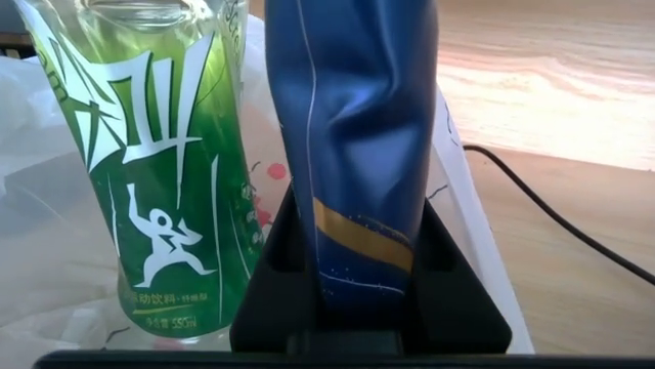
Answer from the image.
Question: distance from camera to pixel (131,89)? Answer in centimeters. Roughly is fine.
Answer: 10 cm

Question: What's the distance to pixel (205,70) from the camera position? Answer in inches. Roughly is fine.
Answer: 4 in

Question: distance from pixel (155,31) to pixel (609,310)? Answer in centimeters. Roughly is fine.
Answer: 29 cm

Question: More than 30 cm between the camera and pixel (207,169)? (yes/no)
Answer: No

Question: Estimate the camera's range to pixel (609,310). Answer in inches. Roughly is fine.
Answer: 8 in

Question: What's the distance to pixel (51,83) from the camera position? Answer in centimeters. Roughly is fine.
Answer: 11 cm

